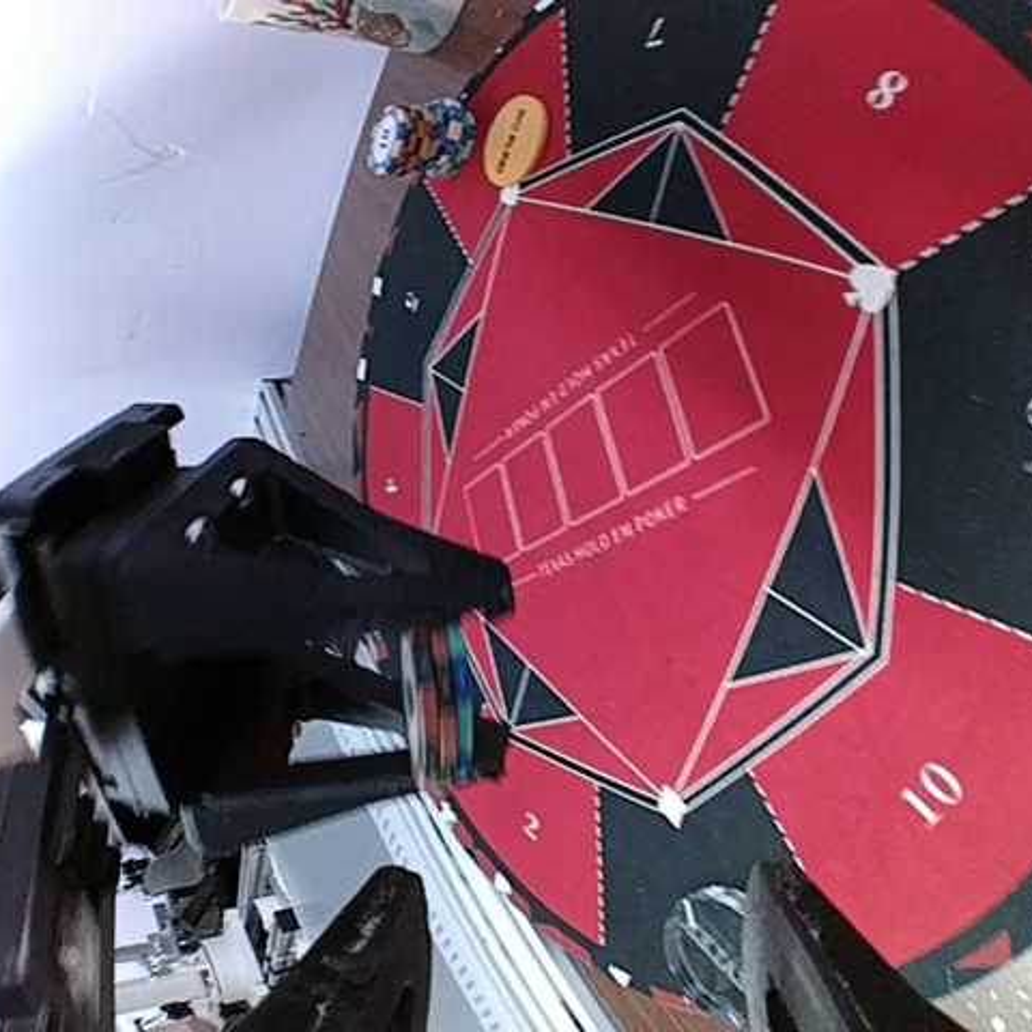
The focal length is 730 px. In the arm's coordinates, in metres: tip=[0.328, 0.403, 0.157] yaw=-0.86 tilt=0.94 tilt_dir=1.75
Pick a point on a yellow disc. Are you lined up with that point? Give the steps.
Yellow disc: pixel (517, 134)
Going straight down, the gripper lands at: (963, 699)
Error right in the picture ~ -0.193 m
Error up in the picture ~ 0.243 m
Picture right, in the arm's axes = (cos(yaw), sin(yaw)) = (cos(-0.86), sin(-0.86)) = (0.652, -0.758)
Picture up, in the arm's axes = (-sin(yaw), cos(yaw)) = (0.758, 0.652)
Move = error right * picture right + error up * picture up = -0.193 * (0.652, -0.758) + 0.243 * (0.758, 0.652) = (0.058, 0.305) m
Goal = tip + move = (0.328, 0.403) + (0.058, 0.305) = (0.386, 0.708) m
Length of the move = sqrt(0.058**2 + 0.305**2) = 0.310 m
Lined up (within 0.02 m)? 0.310 >= 0.02, so no
